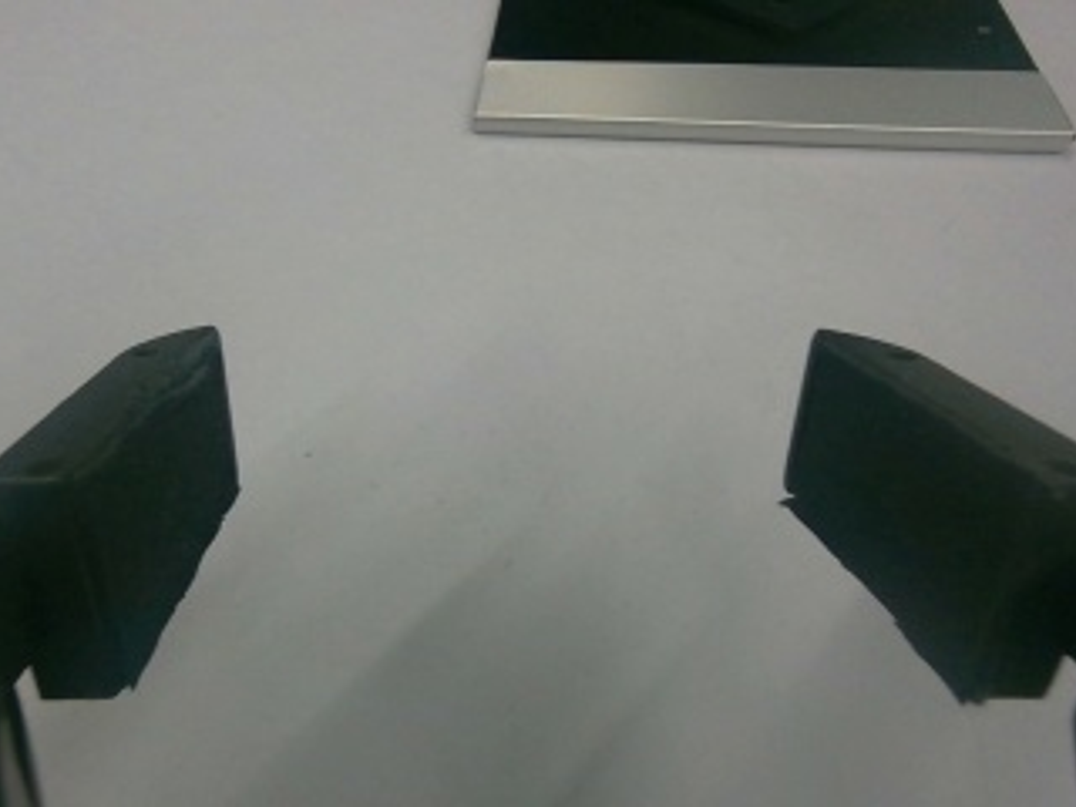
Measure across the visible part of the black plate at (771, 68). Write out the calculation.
True size ~ 18.5 cm
Edge pixels: (482, 75), (1040, 75)
Apparent size = 1040 - 482 = 558 px
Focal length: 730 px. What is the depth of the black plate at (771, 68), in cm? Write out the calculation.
Distance = focal length * true size / apparent size = 730 * 18.5 / 558 = 24.2 cm
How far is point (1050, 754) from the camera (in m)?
0.116
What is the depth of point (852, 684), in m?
0.124
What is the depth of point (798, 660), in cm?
12.6
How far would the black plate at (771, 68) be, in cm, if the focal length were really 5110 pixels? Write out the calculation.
Distance = focal length * true size / apparent size = 5110 * 18.5 / 558 = 169.4 cm
